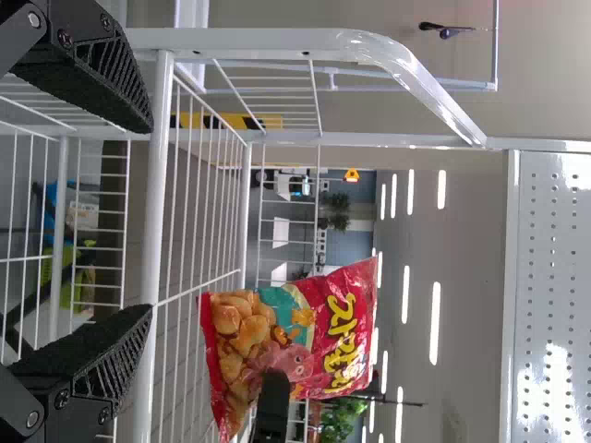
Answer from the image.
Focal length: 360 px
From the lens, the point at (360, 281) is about 441 millimetres away.
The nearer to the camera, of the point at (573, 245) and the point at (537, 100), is the point at (573, 245).
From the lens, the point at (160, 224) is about 245 millimetres away.
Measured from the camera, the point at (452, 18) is 1450 millimetres away.
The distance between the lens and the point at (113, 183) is 521 millimetres.
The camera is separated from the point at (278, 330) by 384 millimetres.
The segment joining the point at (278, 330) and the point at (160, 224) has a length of 195 millimetres.
